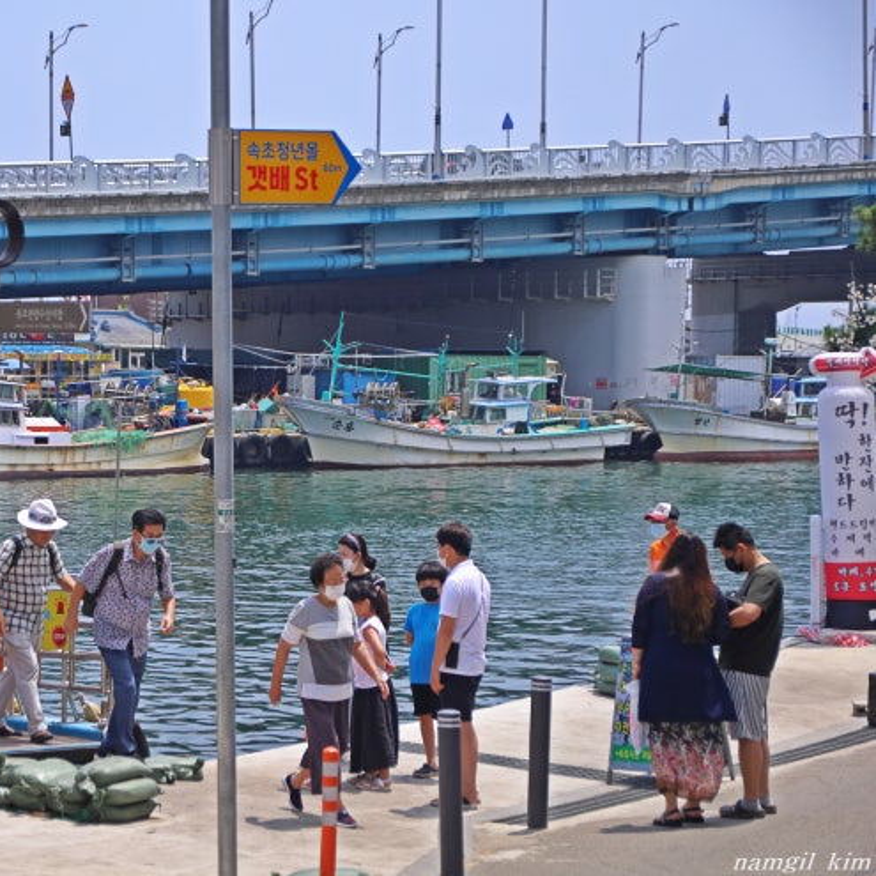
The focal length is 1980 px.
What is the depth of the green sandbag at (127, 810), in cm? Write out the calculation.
Edge pixels: (96, 817), (155, 809)
Actual size: about 38.8 cm
Size in pixels = sqrt((155 - 96)^2 + (817 - 809)^2) = 60 px
Depth = focal length * actual size / size in pixels = 1980 * 38.8 / 60 = 1280.4 cm
